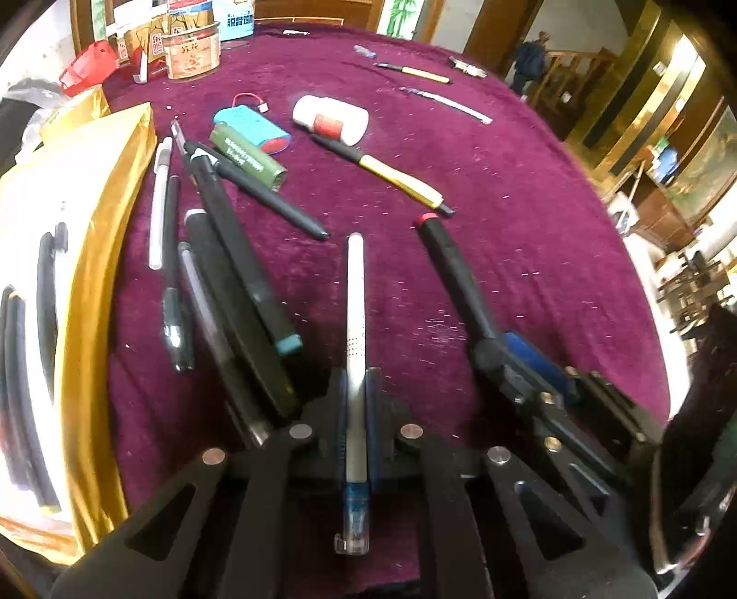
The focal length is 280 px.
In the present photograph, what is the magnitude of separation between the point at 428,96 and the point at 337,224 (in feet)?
0.941

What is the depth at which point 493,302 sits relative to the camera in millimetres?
167

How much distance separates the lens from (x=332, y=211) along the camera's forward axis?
6.86 inches

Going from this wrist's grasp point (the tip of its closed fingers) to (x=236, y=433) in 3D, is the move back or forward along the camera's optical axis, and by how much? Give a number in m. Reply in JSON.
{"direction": "back", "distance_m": 0.022}

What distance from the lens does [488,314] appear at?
14.3 cm

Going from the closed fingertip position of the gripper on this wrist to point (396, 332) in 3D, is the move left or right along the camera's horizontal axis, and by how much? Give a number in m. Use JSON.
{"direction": "right", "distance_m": 0.022}

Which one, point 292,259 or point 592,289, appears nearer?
point 292,259

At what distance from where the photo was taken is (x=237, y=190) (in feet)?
0.548

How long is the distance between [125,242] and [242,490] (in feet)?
0.544

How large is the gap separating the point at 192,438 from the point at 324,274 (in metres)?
0.108

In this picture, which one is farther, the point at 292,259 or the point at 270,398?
the point at 292,259

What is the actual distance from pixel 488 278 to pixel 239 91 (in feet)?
1.055

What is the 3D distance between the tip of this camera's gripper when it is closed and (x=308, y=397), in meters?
0.023

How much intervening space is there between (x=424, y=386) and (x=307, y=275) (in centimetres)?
8.4

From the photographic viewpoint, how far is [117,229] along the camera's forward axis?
12.0 cm

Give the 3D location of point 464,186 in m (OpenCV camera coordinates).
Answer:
(0.094, -0.100, 0.215)

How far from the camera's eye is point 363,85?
0.283 m

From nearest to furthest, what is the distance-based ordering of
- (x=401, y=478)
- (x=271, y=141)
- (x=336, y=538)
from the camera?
1. (x=401, y=478)
2. (x=336, y=538)
3. (x=271, y=141)

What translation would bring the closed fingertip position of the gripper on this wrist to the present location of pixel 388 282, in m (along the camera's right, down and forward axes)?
(0.019, -0.046, 0.028)

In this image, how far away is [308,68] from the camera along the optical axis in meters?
0.290

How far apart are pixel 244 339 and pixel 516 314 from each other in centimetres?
16.2

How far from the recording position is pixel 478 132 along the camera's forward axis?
27.9cm

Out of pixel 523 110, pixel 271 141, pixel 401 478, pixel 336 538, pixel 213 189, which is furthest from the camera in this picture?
pixel 523 110

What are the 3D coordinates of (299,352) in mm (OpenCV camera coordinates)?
(-26, 24, 132)

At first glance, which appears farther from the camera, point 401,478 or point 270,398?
point 270,398

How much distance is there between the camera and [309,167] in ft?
0.625

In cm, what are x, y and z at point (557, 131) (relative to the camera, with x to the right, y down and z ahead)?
(201.7, -170.1, 188.3)
